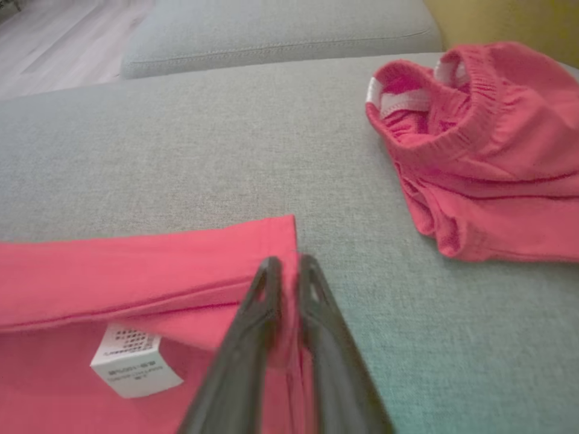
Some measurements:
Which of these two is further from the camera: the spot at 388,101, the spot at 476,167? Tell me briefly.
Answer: The spot at 388,101.
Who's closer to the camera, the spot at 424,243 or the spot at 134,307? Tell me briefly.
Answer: The spot at 134,307 is closer to the camera.
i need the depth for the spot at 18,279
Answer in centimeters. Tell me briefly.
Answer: Around 12.9 centimetres.
